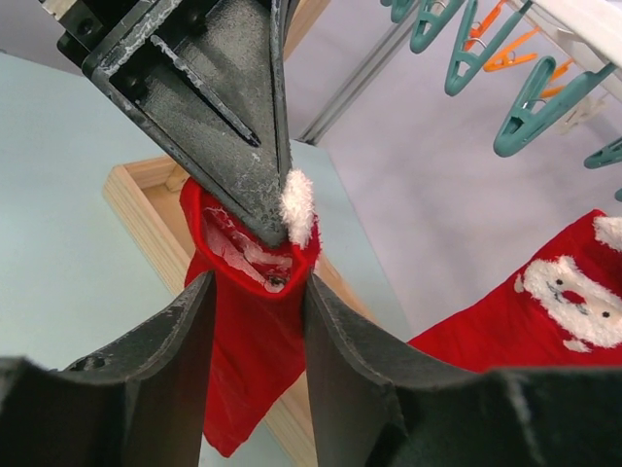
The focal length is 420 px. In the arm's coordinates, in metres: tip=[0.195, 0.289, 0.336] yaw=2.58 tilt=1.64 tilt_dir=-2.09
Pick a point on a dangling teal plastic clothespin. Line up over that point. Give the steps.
Dangling teal plastic clothespin: pixel (431, 21)
Where the gripper would land: (257, 281)
Offset right in the image: about 0.110 m
Offset up in the image: about 0.242 m
Image right, in the arm's axes = (cos(yaw), sin(yaw)) = (cos(2.58), sin(2.58)) = (-0.846, 0.533)
Image up, in the arm's axes = (-sin(yaw), cos(yaw)) = (-0.533, -0.846)
Move = offset right * image right + offset up * image up = 0.110 * (-0.846, 0.533) + 0.242 * (-0.533, -0.846) = (-0.222, -0.146) m
Goal = tip + move = (0.195, 0.289) + (-0.222, -0.146) = (-0.027, 0.143) m
Length of the move = sqrt((-0.222)^2 + (-0.146)^2) = 0.266 m
Lined up to begin with (within 0.02 m)? 0.266 >= 0.02, so no
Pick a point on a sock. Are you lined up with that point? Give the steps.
Sock: pixel (577, 311)
Where the gripper would land: (257, 281)
Offset right in the image: about 0.201 m
Offset up in the image: about 0.040 m (as if seen from straight overhead; perspective puts the point's pixel below the landing spot)
Image right, in the arm's axes = (cos(yaw), sin(yaw)) = (cos(2.58), sin(2.58)) = (-0.846, 0.533)
Image up, in the arm's axes = (-sin(yaw), cos(yaw)) = (-0.533, -0.846)
Move = offset right * image right + offset up * image up = 0.201 * (-0.846, 0.533) + 0.040 * (-0.533, -0.846) = (-0.191, 0.073) m
Goal = tip + move = (0.195, 0.289) + (-0.191, 0.073) = (0.004, 0.362) m
Length of the move = sqrt((-0.191)^2 + 0.073^2) = 0.204 m
Lined up (within 0.02 m)? 0.204 >= 0.02, so no
